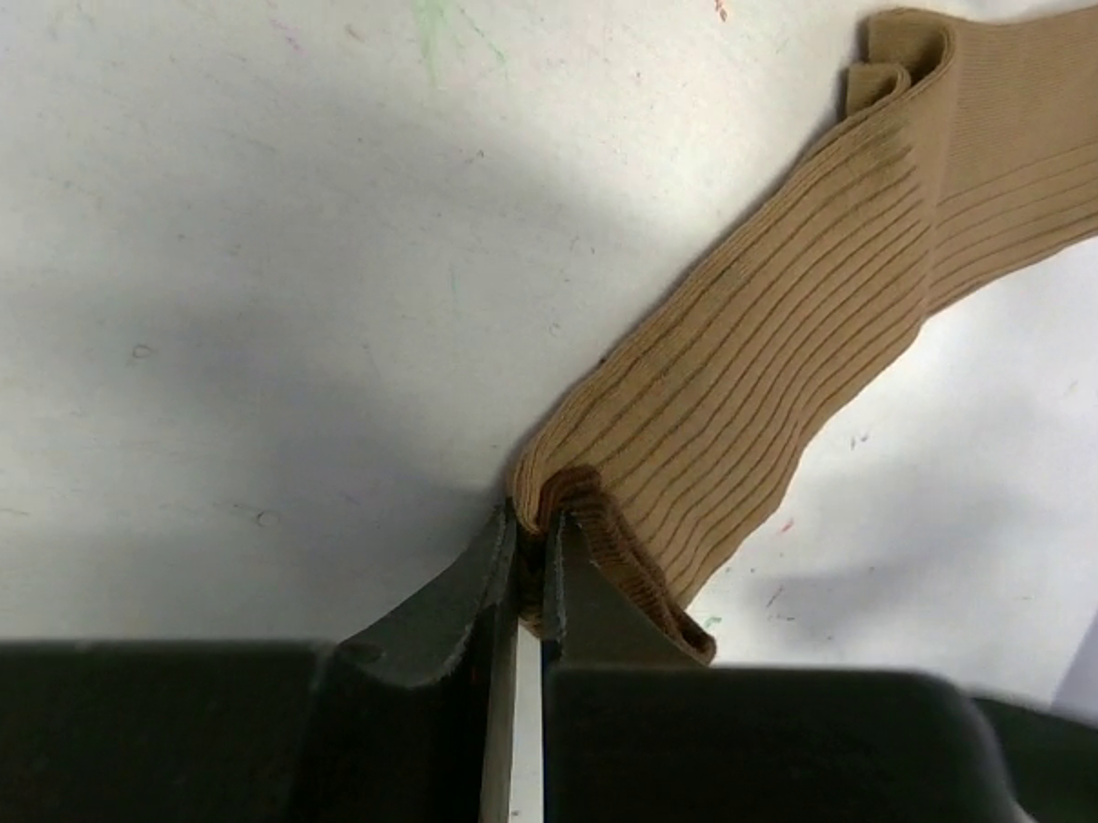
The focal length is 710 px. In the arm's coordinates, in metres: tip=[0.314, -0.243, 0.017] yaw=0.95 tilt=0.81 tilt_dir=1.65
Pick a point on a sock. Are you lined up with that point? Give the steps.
Sock: at (991, 144)
Where the gripper would land if lowered vertically: (513, 509)
Error right in the image ≈ 0.168 m
Error up in the image ≈ 0.076 m
Image right, in the arm's axes = (cos(yaw), sin(yaw)) = (cos(0.95), sin(0.95)) = (0.582, 0.813)
Image up, in the arm's axes = (-sin(yaw), cos(yaw)) = (-0.813, 0.582)
Move = error right × image right + error up × image up = 0.168 × (0.582, 0.813) + 0.076 × (-0.813, 0.582) = (0.036, 0.181) m
New position = tip + move = (0.314, -0.243) + (0.036, 0.181) = (0.350, -0.062) m
Length of the move = √(0.036² + 0.181²) = 0.185 m
Lined up (within 0.02 m)? 0.185 ≥ 0.02, so no
